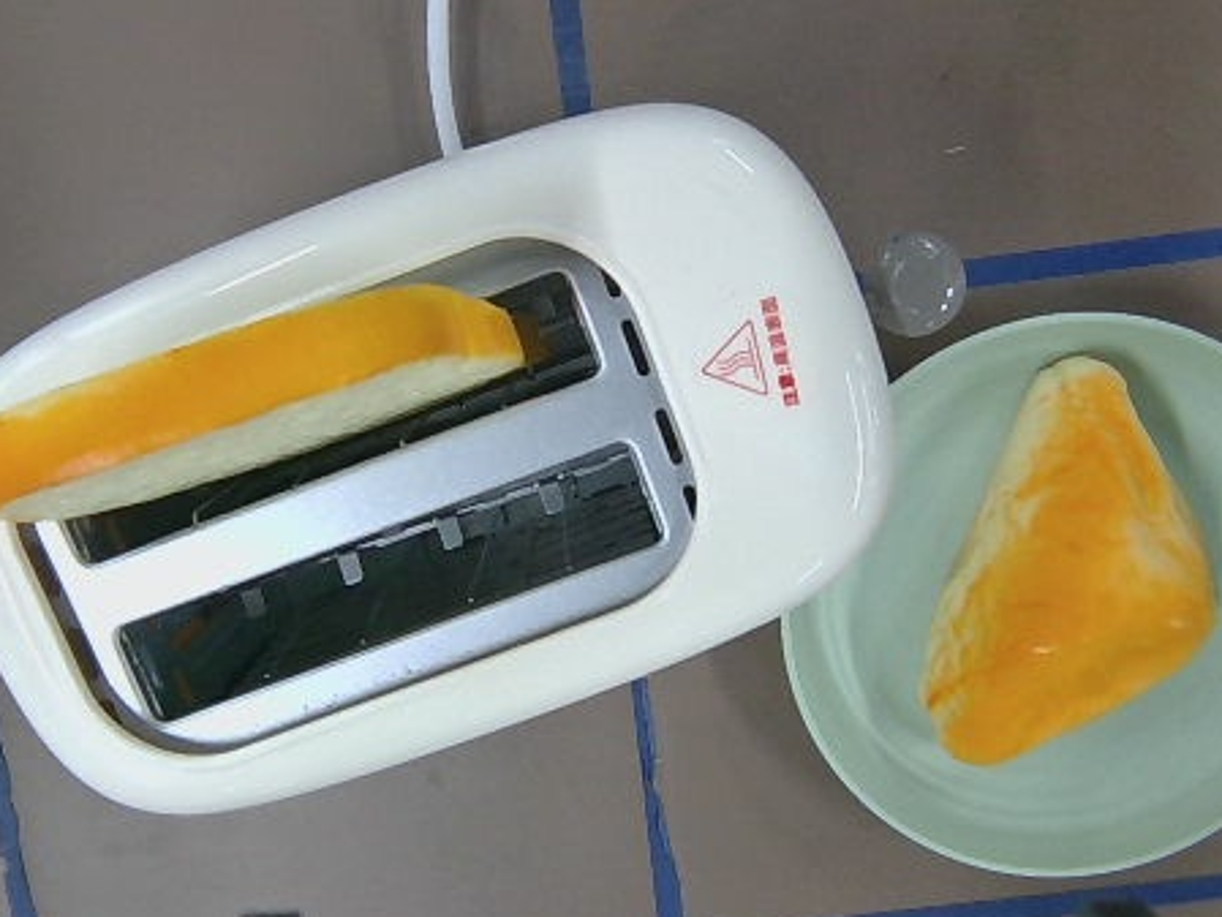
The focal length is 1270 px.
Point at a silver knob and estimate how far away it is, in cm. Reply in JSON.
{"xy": [915, 276], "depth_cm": 30.2}
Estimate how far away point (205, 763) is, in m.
0.300
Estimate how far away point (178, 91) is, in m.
0.431
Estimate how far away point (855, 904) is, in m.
0.480
